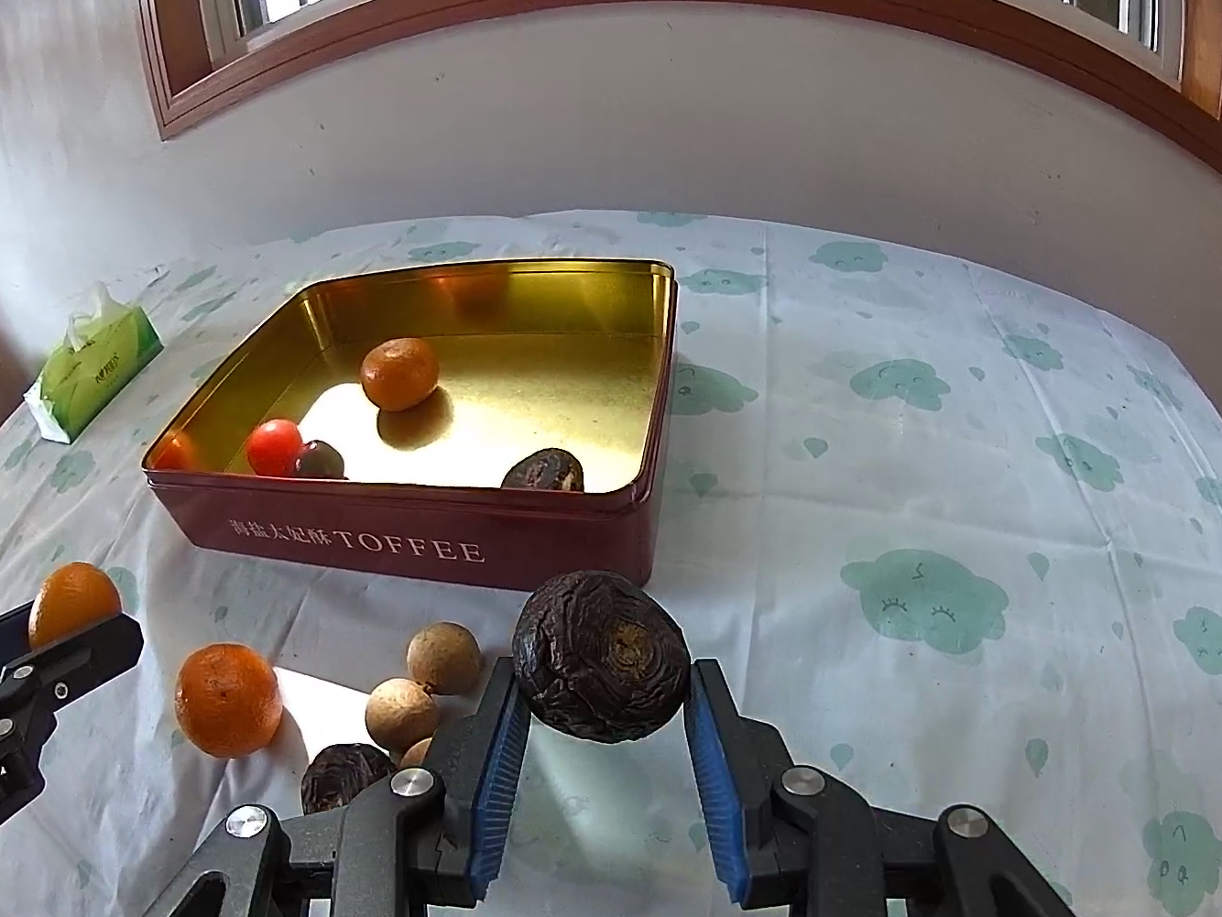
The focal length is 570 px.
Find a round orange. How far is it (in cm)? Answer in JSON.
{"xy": [225, 701], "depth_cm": 14.3}
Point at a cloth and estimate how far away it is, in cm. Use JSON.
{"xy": [968, 540], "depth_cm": 20.5}
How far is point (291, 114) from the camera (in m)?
0.525
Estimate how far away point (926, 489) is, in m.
0.225
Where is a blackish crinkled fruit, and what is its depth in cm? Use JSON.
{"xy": [602, 663], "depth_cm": 10.6}
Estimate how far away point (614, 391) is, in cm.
27.9
